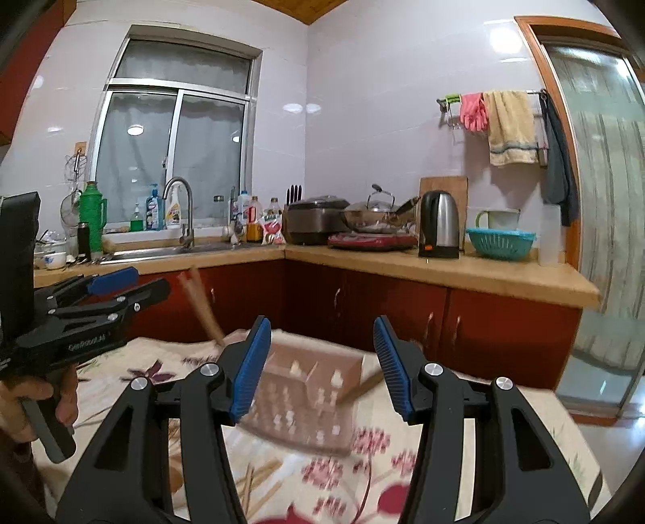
What's the distance from my viewpoint to pixel [187, 85]?
A: 1173 millimeters
B: 153 millimeters
C: 594 millimeters
D: 301 millimeters

A

Determine the additional camera distance of pixel [227, 184] over pixel [513, 171].
A: 1778 millimeters
B: 796 millimeters
C: 1190 millimeters
D: 2659 millimeters

B

How far does pixel [220, 67] lie from the point of view of this shot?
A: 1397 millimeters
B: 2387 millimeters
C: 818 millimeters
D: 4079 millimeters

A

